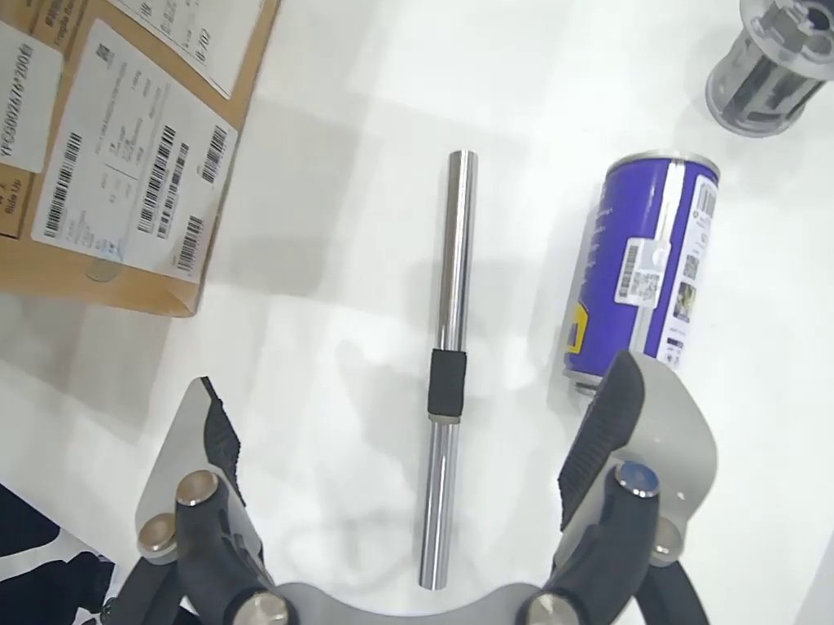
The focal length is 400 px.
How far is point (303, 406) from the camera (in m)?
0.237
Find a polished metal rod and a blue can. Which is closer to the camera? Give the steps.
Polished metal rod: pixel (452, 250), depth ≈ 20.8 cm
Blue can: pixel (642, 259), depth ≈ 15.3 cm
Comparison: 15.3 < 20.8
Closer to the camera: blue can
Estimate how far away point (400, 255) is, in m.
0.223
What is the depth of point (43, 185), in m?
0.159
